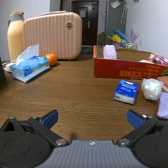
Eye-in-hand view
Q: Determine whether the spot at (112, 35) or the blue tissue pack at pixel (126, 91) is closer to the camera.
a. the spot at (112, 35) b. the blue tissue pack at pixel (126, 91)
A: b. the blue tissue pack at pixel (126, 91)
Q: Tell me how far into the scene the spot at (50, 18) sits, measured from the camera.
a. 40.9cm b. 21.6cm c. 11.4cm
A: a. 40.9cm
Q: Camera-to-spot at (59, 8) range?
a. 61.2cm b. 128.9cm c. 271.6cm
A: c. 271.6cm
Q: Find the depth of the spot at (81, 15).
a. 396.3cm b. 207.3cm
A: a. 396.3cm
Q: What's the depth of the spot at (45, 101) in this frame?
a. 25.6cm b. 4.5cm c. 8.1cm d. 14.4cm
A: a. 25.6cm
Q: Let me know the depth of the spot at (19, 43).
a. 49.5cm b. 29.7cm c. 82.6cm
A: a. 49.5cm
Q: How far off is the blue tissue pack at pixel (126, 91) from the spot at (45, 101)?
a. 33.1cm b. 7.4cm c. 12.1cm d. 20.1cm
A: d. 20.1cm
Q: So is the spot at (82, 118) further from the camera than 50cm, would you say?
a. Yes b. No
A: b. No
